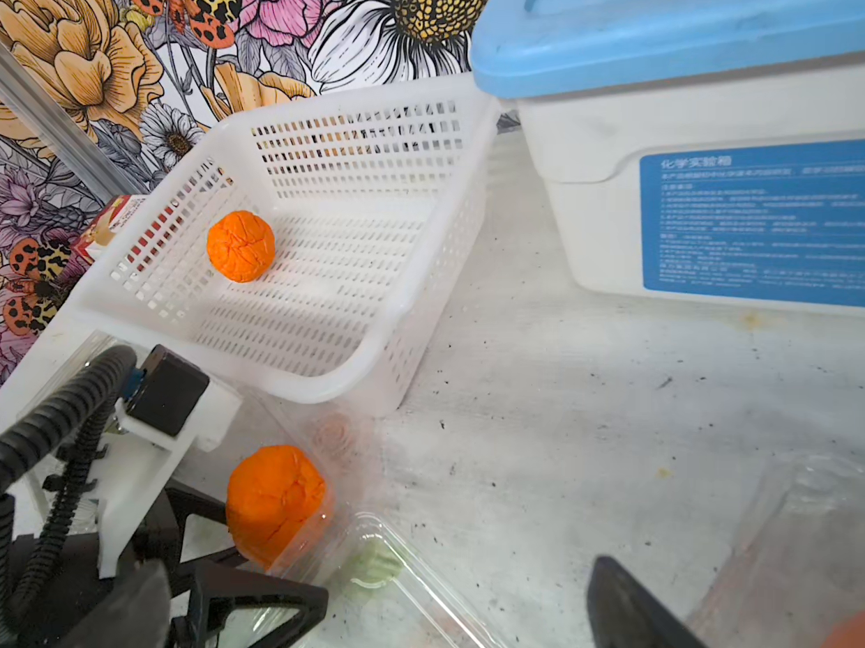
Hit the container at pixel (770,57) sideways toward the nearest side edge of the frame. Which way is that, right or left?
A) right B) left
A) right

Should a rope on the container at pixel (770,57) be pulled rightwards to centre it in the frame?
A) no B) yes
A) no

